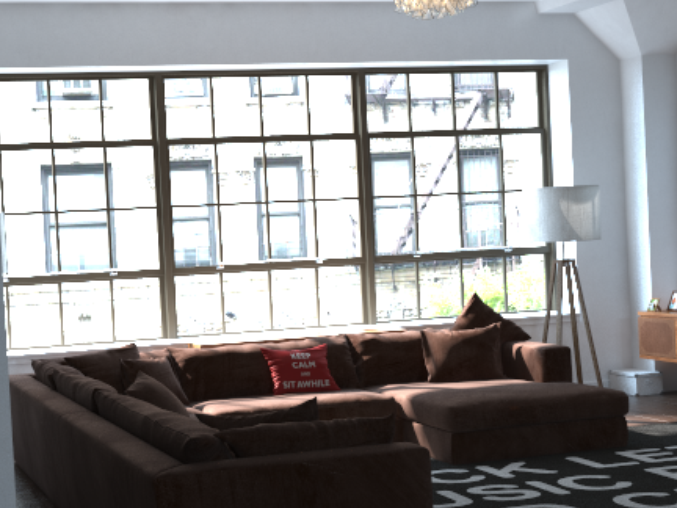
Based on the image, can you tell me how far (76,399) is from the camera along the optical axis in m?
7.08

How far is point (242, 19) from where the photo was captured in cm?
984

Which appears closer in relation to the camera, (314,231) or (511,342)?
(511,342)

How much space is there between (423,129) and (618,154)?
4.99 ft

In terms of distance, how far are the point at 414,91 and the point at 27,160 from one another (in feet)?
9.91

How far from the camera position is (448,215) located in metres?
10.8

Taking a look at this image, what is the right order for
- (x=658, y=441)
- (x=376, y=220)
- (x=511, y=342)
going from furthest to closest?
1. (x=376, y=220)
2. (x=511, y=342)
3. (x=658, y=441)

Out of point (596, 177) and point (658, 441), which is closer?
point (658, 441)

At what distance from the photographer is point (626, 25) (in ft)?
34.2

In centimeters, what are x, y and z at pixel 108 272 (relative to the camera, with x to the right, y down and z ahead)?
(-164, 13, 982)

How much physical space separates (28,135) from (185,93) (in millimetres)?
1187

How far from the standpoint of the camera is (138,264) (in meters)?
9.92

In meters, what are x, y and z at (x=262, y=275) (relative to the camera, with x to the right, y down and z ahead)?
(-0.57, 0.16, 10.29)

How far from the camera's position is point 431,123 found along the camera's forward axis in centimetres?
1077

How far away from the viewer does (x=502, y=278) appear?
11.0 meters

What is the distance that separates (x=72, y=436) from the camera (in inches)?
241

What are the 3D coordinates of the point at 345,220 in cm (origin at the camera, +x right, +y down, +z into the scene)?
(5, -25, 1048)

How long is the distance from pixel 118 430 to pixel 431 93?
5.55 metres

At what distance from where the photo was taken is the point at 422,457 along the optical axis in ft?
16.7

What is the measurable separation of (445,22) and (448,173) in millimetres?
1157

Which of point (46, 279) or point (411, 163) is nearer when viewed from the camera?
point (46, 279)

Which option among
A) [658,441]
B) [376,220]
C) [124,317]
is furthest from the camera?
[376,220]

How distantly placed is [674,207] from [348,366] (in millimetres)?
3207
